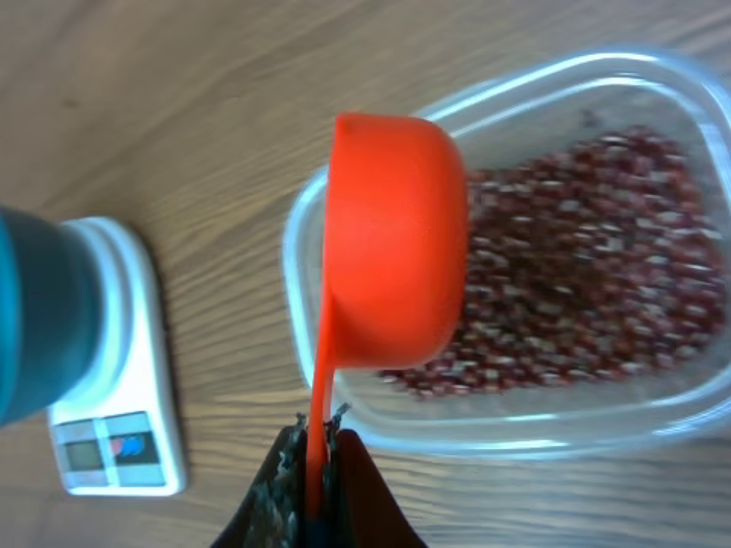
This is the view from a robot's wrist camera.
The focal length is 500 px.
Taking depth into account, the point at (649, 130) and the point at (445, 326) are 12.4 centimeters apart.
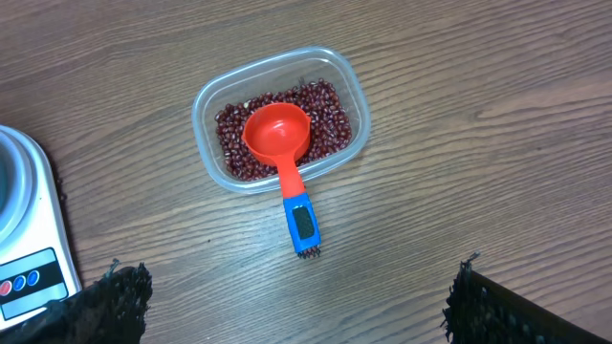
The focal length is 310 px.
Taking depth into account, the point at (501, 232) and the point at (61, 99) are 52.9 centimeters apart.
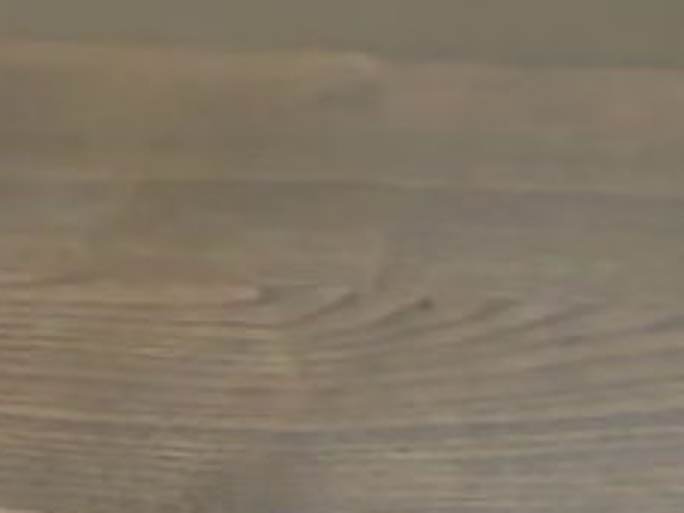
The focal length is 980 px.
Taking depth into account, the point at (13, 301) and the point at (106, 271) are 3.8 centimeters apart.
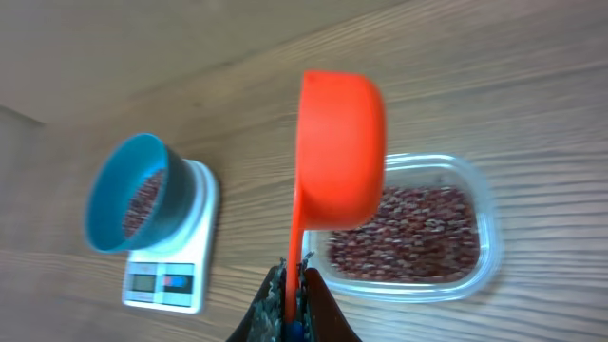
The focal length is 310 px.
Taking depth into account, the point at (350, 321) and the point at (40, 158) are 99.4 centimeters apart.
